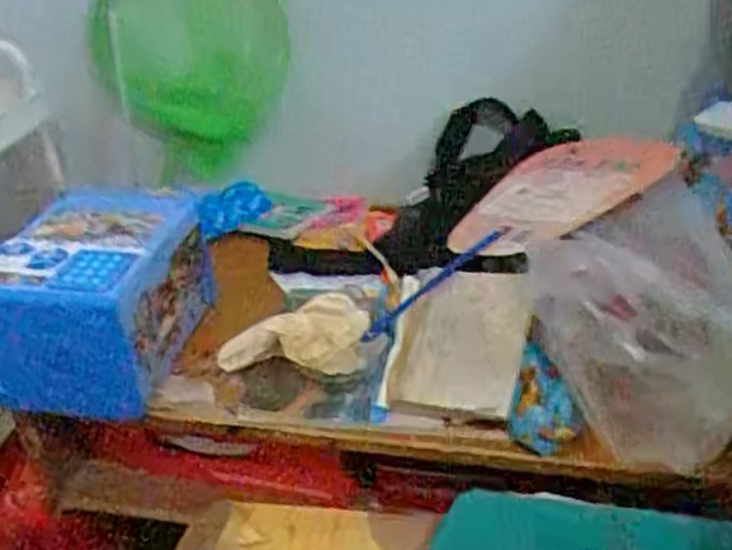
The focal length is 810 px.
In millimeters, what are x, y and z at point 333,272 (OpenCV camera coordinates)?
(-35, -3, 862)

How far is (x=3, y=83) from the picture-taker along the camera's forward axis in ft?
3.267

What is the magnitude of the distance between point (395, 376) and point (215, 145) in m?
0.492

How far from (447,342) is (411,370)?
0.037m

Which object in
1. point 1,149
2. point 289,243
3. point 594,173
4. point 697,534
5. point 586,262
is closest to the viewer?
point 697,534

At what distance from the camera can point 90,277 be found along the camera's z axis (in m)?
0.668

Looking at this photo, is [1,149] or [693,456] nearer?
[693,456]

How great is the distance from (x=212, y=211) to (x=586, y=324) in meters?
0.551

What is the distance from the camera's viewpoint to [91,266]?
68.3cm

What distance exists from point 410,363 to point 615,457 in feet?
0.573

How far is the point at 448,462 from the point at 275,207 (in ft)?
1.476

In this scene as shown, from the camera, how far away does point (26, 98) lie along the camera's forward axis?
98.4 centimetres

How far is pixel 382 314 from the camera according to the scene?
0.704m

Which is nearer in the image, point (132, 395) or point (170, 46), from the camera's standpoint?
point (132, 395)

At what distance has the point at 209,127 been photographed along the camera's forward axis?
3.248ft

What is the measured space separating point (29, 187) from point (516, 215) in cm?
64.5

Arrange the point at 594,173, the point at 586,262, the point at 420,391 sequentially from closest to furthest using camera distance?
1. the point at 586,262
2. the point at 420,391
3. the point at 594,173

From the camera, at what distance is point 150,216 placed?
782 millimetres

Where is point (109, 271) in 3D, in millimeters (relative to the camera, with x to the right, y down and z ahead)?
(-208, -3, 669)

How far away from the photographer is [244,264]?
37.85 inches

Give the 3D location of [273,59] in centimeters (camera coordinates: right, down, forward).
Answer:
(-8.5, -19.8, 74.9)

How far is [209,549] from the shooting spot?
66.8 centimetres

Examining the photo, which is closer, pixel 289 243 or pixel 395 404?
pixel 395 404
